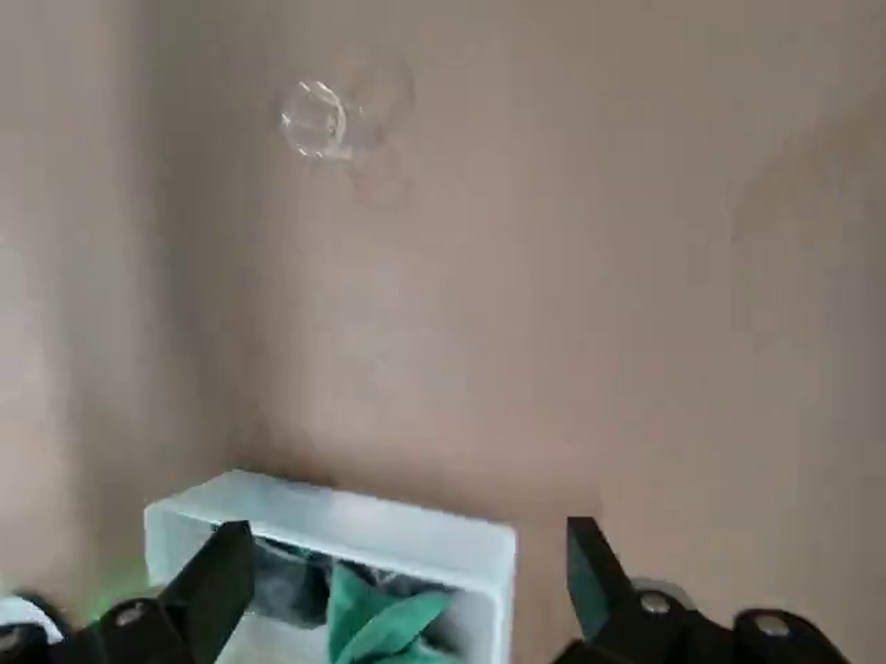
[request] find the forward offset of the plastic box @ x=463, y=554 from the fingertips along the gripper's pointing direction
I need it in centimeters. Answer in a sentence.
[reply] The forward offset of the plastic box @ x=463, y=554 from the gripper's fingertips along the gripper's pointing direction is 25 cm.
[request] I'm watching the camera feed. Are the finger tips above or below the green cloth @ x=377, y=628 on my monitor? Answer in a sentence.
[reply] In the picture, the finger tips are above the green cloth @ x=377, y=628.
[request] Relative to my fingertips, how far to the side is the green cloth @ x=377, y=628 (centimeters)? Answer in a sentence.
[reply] To line the gripper up with the green cloth @ x=377, y=628, it needs to move 5 cm left.
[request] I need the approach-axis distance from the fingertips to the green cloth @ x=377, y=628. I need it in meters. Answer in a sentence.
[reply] The along-axis distance from the fingertips to the green cloth @ x=377, y=628 works out to 0.28 m.
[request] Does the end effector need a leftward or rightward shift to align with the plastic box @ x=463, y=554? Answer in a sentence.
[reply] From the hand's current position, the plastic box @ x=463, y=554 is to the right.
